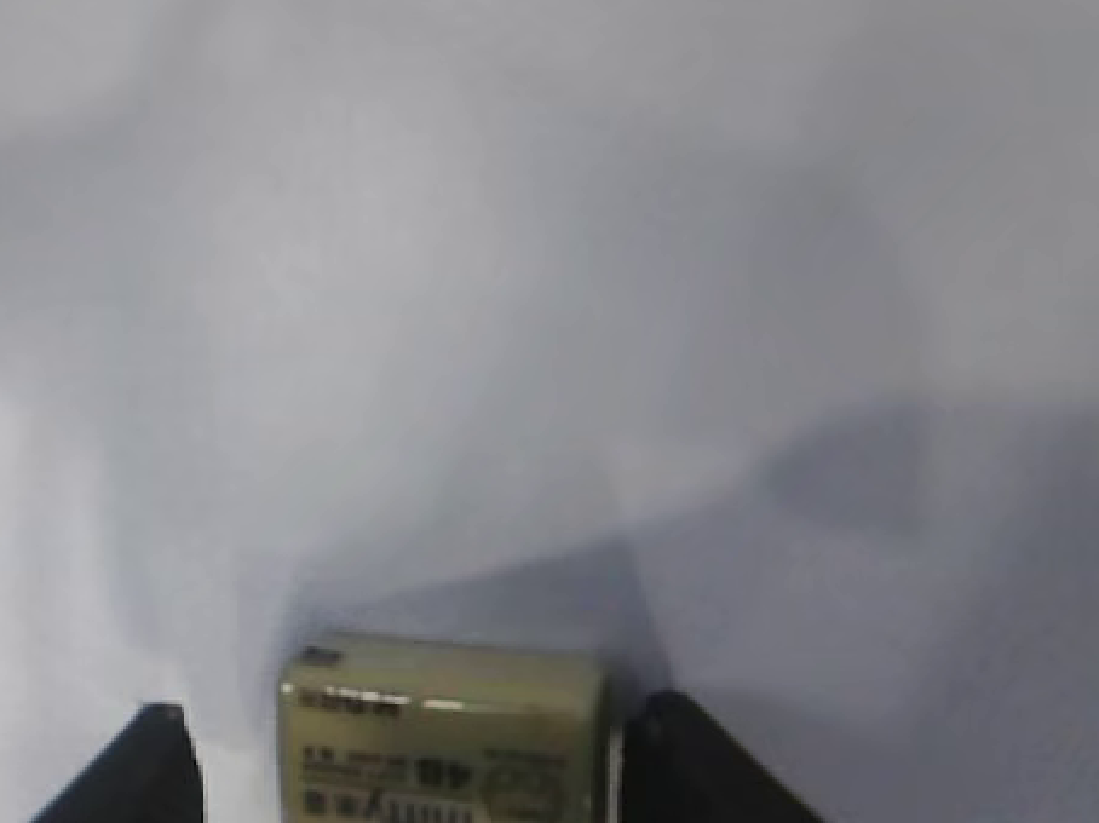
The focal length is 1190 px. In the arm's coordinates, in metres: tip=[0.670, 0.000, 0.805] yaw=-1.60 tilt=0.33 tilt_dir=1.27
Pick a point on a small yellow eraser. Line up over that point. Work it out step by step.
Small yellow eraser: pixel (444, 775)
Going straight down, the gripper lands at: (407, 735)
Gap right in the picture ≈ 0.007 m
Gap up in the picture ≈ 0.002 m
Picture right, in the arm's axes = (cos(yaw), sin(yaw)) = (cos(-1.60), sin(-1.60)) = (-0.029, -1.000)
Picture up, in the arm's axes = (-sin(yaw), cos(yaw)) = (1.000, -0.029)
Move = gap right · picture right + gap up · picture up = 0.007 · (-0.029, -1.000) + 0.002 · (1.000, -0.029) = (0.002, -0.007) m
New position = tip + move = (0.670, 0.000) + (0.002, -0.007) = (0.672, -0.007) m
Length of the move = √(0.002² + (-0.007)²) = 0.007 m
Already lined up (within 0.02 m)? 0.007 < 0.02, so yes
